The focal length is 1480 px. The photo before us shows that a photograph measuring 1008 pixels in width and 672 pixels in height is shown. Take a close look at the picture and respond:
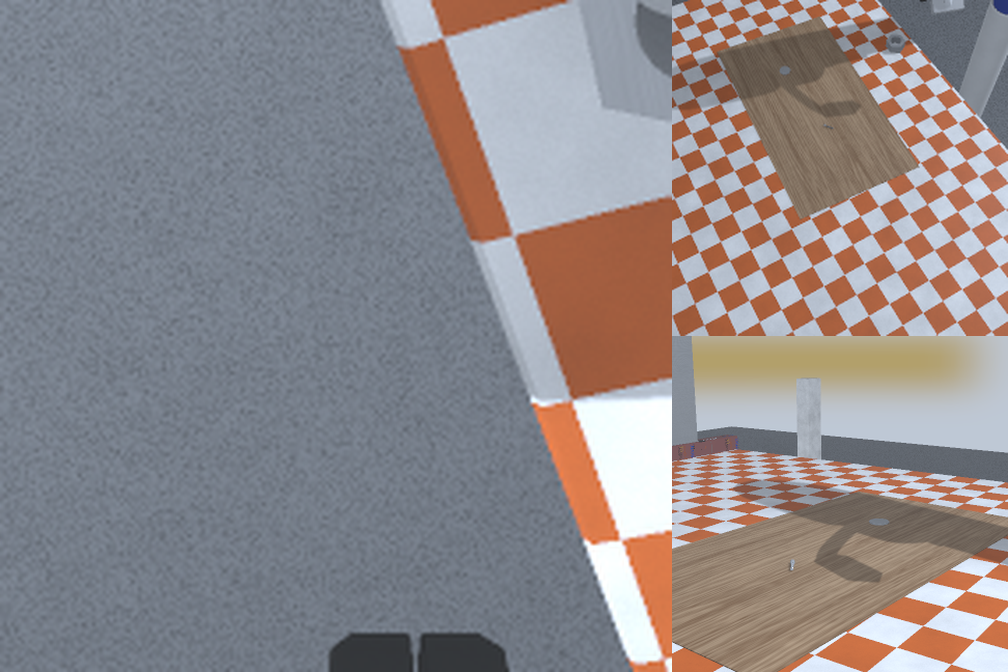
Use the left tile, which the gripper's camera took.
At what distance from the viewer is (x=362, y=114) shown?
98.6 centimetres

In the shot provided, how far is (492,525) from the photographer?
49.26 inches

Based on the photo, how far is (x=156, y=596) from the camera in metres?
1.33

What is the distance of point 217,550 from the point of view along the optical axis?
128.4cm

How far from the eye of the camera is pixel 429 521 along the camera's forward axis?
1.25 meters

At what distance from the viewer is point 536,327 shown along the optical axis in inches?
10.94

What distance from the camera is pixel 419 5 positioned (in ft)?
0.77

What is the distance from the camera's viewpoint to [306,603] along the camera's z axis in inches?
52.26
